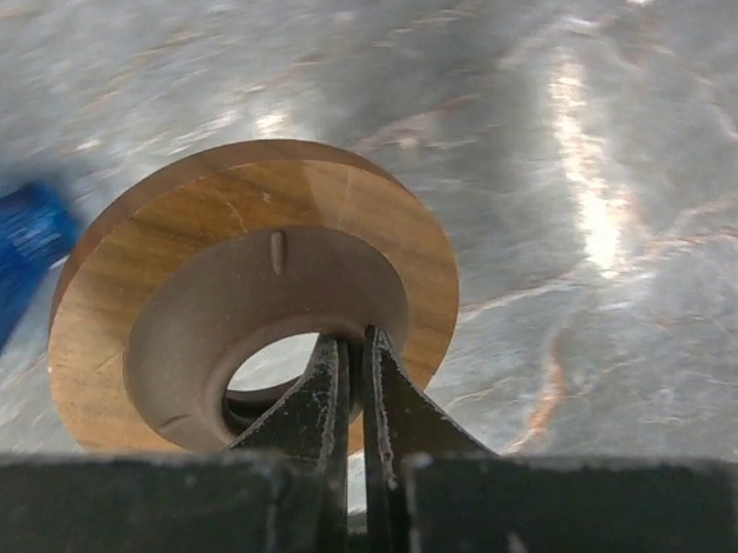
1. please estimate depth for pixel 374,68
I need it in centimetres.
19.6
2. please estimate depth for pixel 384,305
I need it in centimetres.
14.1
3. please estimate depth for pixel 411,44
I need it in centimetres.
19.1
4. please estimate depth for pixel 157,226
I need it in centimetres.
11.8
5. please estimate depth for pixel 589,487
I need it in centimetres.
3.3
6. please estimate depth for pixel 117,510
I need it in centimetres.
3.2
